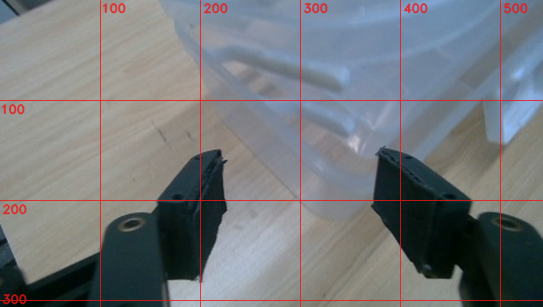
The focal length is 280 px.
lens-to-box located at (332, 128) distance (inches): 10
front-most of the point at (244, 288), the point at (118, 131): point at (244, 288)
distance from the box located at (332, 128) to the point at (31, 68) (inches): 13
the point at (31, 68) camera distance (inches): 12
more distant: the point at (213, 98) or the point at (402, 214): point at (213, 98)
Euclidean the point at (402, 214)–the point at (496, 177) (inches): 9
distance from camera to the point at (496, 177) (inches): 9
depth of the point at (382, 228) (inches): 9
